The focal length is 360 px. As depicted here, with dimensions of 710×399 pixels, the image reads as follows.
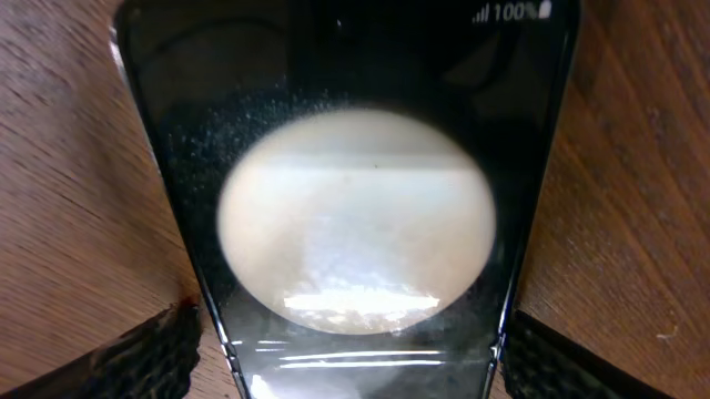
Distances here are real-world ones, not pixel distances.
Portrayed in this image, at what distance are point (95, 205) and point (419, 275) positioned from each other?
7.4 cm

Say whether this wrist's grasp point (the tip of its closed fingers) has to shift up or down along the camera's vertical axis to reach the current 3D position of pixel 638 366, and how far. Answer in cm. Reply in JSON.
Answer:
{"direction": "down", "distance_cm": 1.8}

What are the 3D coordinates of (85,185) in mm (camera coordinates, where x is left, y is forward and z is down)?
(59, 78, -3)

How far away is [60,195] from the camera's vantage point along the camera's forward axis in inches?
3.12

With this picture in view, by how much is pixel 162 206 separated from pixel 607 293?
114mm

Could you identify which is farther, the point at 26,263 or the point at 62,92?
the point at 26,263

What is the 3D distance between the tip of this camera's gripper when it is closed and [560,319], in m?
0.058

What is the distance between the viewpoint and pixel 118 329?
3.95 inches

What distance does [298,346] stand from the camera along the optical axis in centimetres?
8.8

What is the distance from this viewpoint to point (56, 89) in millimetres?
68

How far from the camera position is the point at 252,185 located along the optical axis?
68mm

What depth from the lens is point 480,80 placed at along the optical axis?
6.0 cm

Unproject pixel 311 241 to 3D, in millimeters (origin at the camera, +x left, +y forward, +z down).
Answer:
(9, 72, 8)

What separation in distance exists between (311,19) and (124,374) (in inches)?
2.74

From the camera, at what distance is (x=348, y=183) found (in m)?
0.067

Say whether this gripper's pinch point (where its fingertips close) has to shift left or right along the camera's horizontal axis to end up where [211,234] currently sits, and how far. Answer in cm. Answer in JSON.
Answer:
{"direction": "left", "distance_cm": 2.9}

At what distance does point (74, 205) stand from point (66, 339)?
0.048m

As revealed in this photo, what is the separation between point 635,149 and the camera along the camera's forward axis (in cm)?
7.5

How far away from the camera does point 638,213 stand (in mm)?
83

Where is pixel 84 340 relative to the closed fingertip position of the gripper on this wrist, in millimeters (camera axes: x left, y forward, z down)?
(77, 7, 7)

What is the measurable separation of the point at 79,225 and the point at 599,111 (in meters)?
0.116

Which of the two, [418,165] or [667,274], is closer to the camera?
[418,165]

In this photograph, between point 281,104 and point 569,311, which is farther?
point 569,311

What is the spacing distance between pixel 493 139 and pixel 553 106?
12 millimetres

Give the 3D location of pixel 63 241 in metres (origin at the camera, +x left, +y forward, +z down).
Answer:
(0.070, 0.085, 0.010)
